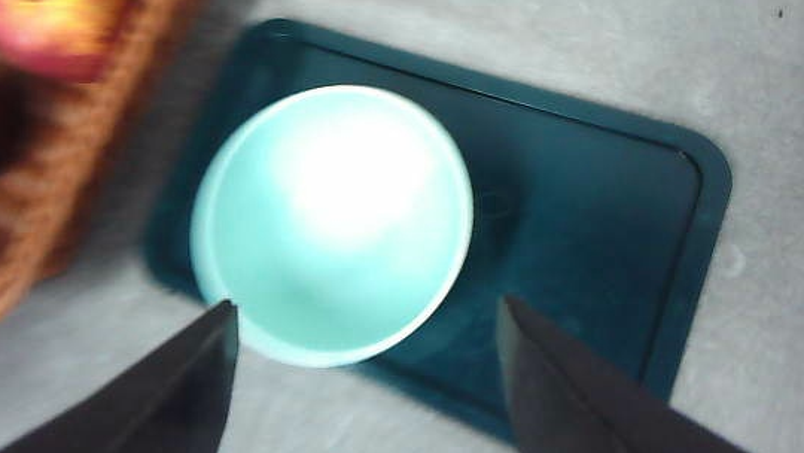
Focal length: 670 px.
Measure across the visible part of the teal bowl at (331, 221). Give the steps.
Physical size ≈ 12.0 cm
Edges: (245, 122), (420, 323)
Size in the image = √((420 - 245)² + (323 - 122)²) = 267 px
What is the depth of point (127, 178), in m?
0.386
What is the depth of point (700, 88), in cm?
32.8
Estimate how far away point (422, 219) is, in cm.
32.2
